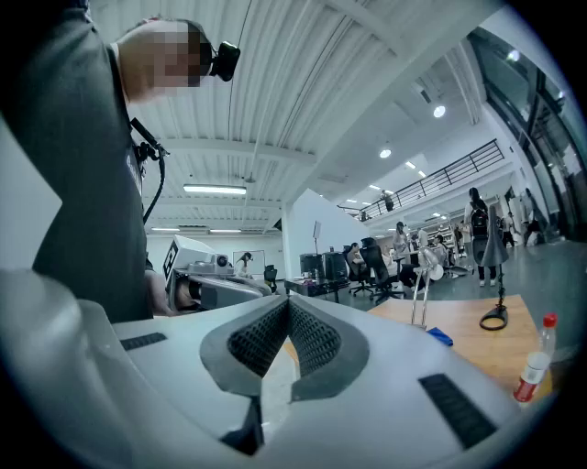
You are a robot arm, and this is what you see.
### dist pixel (390, 265) to pixel (252, 144)? (Unit: m) Tell me briefly.
Somewhere around 2.90 m.

### is pixel (285, 153) closer than 4.1 m to the camera
(Y/N)
Y.

### Depth to pixel (166, 199), please. (Unit: m) Tell me briefly.
2.82 m from the camera.

### Please tell me the depth of pixel (292, 147) as seen from the camera. (Unit: m) Tell me briefly.
Approximately 2.00 m.

### What's the camera-distance offset of pixel (255, 204) beyond pixel (390, 265)? (Unit: m) Tell me briefly.
1.60 m.

### Between pixel (255, 204) and pixel (285, 153), how far is it? (Unit: m) Tell me briefly.
They're about 1.93 m apart.

### How much distance separates the camera from pixel (169, 267)? (Unit: m) Tell me briefly.
Depth: 0.15 m.

